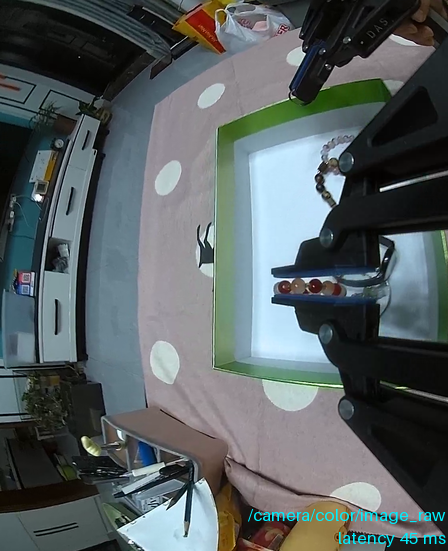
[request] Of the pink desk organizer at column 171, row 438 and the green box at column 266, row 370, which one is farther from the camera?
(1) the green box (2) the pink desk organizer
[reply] (2) the pink desk organizer
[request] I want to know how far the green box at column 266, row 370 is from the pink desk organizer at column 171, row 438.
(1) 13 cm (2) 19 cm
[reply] (2) 19 cm
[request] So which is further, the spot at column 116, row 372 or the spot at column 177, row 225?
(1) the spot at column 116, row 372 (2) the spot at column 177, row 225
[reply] (1) the spot at column 116, row 372
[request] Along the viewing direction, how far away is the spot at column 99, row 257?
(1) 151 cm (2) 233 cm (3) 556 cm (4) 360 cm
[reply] (1) 151 cm
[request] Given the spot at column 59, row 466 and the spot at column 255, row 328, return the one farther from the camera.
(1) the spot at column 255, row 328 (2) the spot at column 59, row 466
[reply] (2) the spot at column 59, row 466
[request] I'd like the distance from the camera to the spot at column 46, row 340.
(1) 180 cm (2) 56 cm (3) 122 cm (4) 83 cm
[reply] (3) 122 cm
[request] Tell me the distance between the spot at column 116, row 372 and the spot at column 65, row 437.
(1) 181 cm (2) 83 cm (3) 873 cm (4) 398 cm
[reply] (1) 181 cm
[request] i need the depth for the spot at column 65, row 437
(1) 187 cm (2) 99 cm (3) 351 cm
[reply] (1) 187 cm
